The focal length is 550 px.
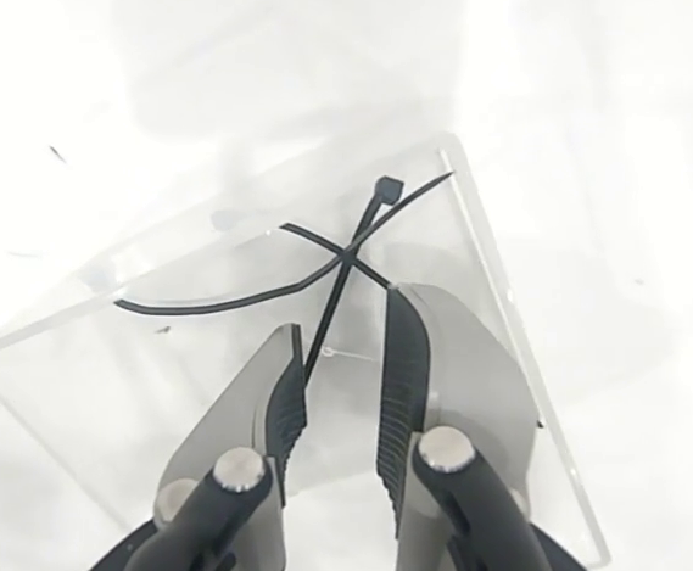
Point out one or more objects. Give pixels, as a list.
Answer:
- clear plastic plate [459,240]

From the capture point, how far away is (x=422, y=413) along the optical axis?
0.305ft

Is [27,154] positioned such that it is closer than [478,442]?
No

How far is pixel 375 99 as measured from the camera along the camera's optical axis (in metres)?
0.114

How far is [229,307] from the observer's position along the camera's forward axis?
5.40 inches

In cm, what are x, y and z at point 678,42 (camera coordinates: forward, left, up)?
(10.6, -6.2, 4.5)

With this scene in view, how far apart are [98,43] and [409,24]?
0.063m

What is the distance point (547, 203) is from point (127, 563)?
0.105 meters

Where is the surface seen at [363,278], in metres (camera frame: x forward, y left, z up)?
(0.131, -0.004, 0.001)

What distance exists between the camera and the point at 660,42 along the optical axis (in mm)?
106

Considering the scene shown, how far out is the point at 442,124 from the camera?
0.115 meters

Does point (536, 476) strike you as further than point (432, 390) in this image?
Yes

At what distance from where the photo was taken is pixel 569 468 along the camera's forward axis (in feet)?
0.496

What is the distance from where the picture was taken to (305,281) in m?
0.133

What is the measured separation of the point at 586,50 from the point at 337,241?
0.205ft

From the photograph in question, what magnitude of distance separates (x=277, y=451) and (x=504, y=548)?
0.145 feet

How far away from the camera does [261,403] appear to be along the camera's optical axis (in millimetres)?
100

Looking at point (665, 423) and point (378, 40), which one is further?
point (665, 423)
